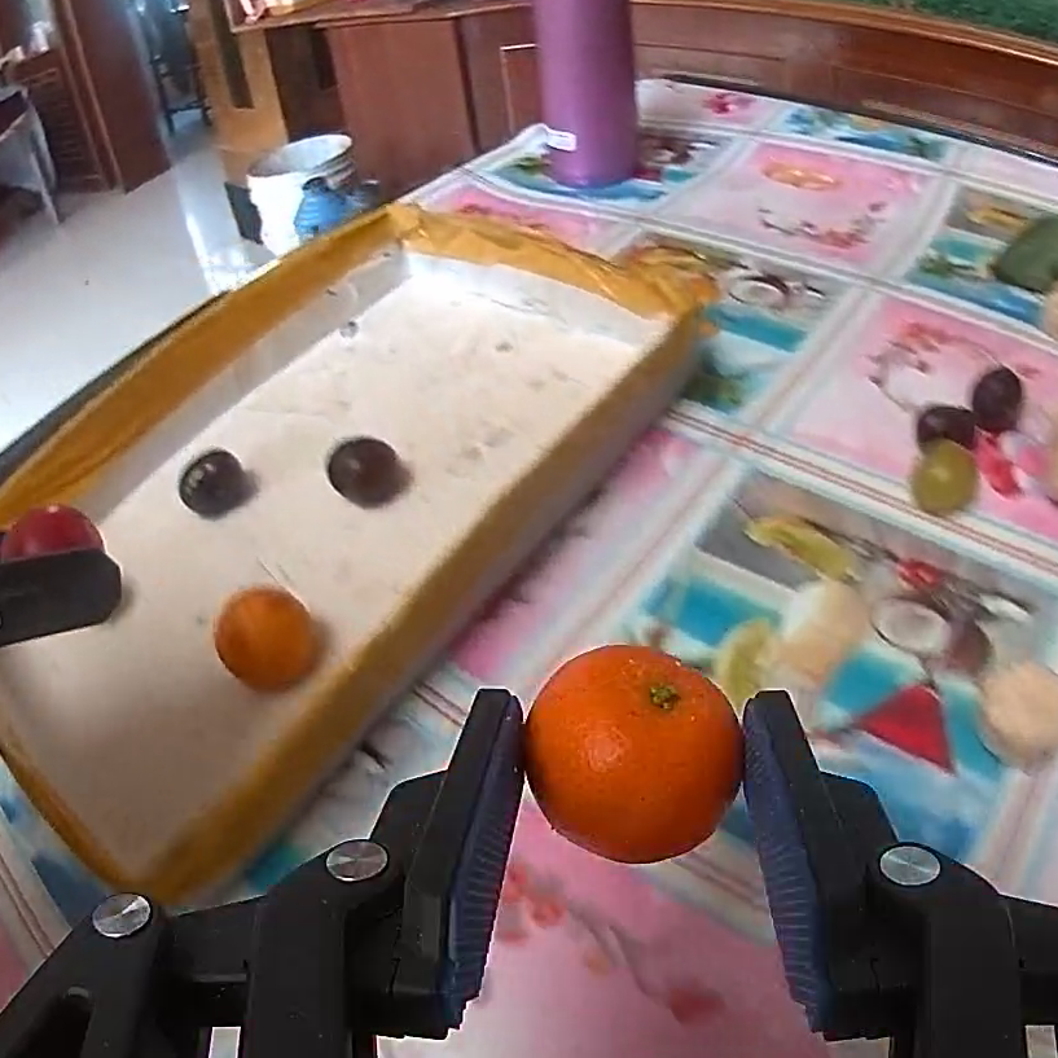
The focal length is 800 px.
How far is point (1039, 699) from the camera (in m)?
0.20
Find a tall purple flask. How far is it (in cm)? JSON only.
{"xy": [578, 23], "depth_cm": 42.0}
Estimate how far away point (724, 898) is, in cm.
18.4
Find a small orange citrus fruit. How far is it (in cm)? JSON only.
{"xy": [266, 637], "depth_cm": 22.0}
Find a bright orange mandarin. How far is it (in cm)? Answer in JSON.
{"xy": [633, 754], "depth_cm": 10.4}
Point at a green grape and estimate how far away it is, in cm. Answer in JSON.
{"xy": [940, 473], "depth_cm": 26.1}
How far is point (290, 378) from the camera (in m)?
0.35
